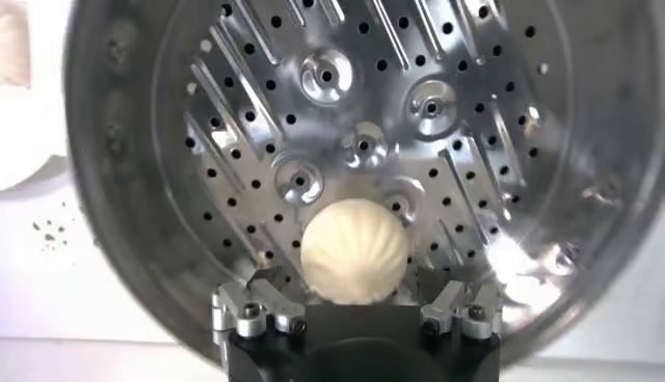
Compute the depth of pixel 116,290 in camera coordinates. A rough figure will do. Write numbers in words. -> forty-four centimetres
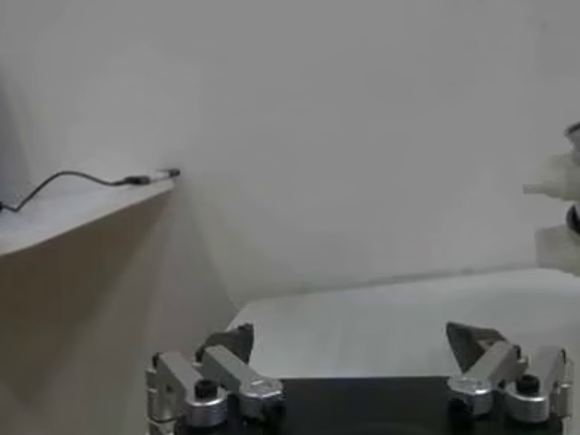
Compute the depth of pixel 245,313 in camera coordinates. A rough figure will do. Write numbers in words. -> seventy-two centimetres
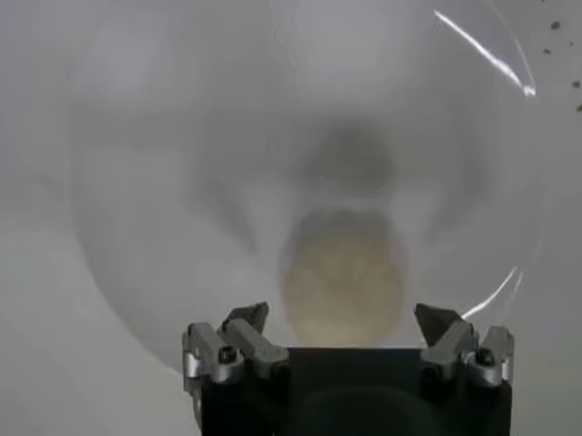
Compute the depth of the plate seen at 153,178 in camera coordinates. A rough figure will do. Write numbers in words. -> twenty-seven centimetres
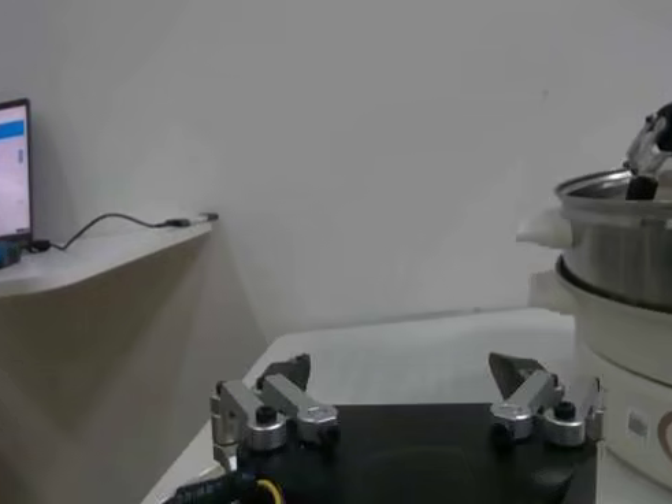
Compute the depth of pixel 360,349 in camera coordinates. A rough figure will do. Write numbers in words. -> sixty-six centimetres
